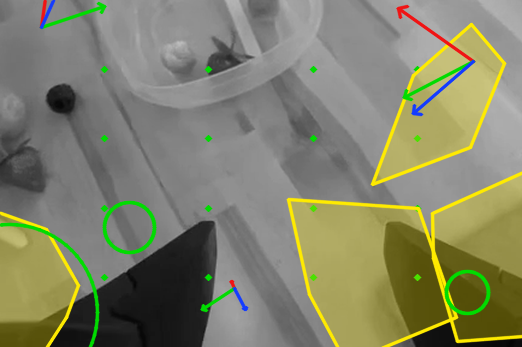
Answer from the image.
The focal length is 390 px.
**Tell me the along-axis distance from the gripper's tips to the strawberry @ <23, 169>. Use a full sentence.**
The along-axis distance from the fingertips to the strawberry @ <23, 169> works out to 186 millimeters.

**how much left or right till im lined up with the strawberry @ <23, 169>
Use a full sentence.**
The arm's lateral step to align the jaws with the strawberry @ <23, 169> is 205 millimeters to the left.

